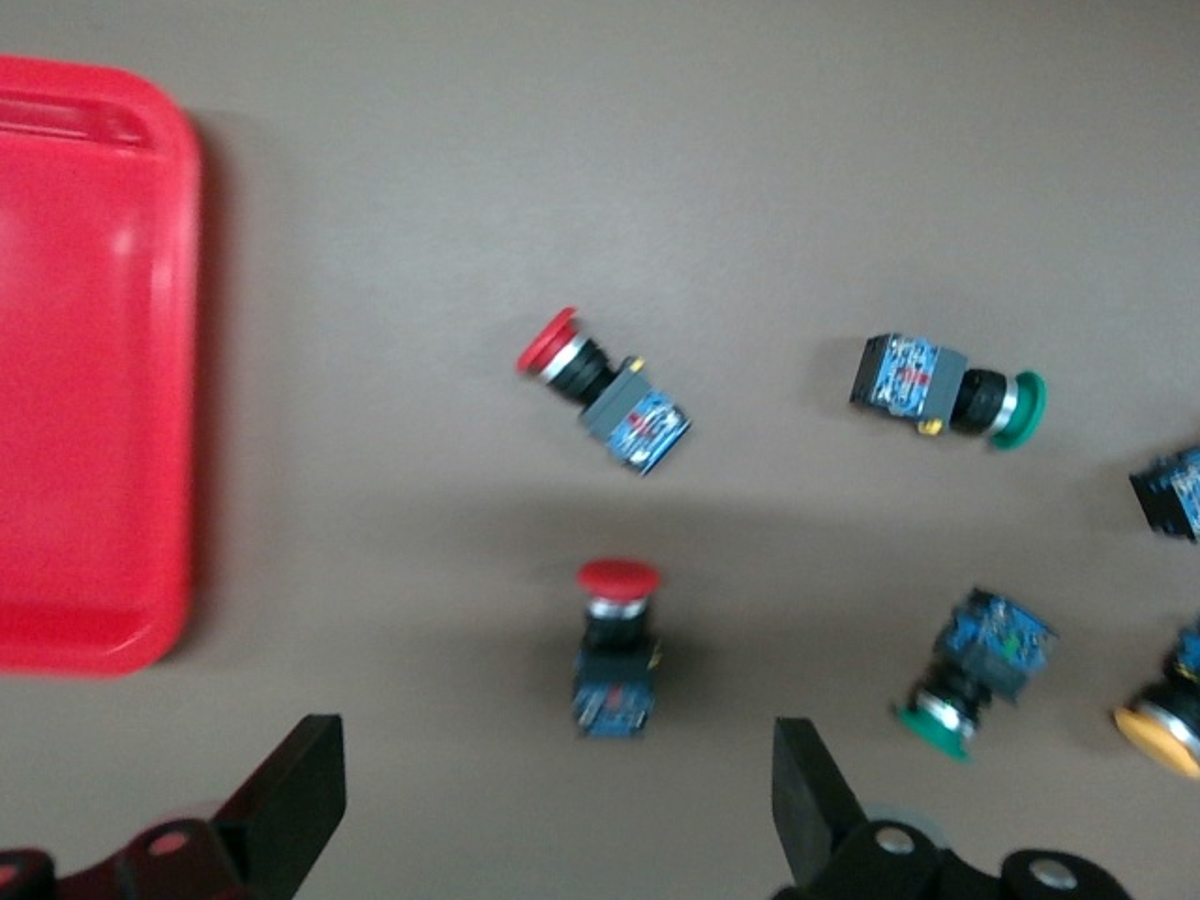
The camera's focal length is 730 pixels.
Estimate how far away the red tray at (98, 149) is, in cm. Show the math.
True size ≈ 26.0 cm
Edges: (99, 68), (99, 674)
Size in pixels = 674 − 68 = 606 px
Depth = focal length × true size ÷ size in pixels = 730 × 26.0 ÷ 606 = 31.3 cm
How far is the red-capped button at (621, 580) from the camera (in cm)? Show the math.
True size ≈ 3.8 cm
Edges: (578, 580), (659, 580)
Size in pixels = 659 − 578 = 81 px
Depth = focal length × true size ÷ size in pixels = 730 × 3.8 ÷ 81 = 34.2 cm
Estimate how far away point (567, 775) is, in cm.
36.5
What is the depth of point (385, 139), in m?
0.33
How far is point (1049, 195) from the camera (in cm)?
34.7
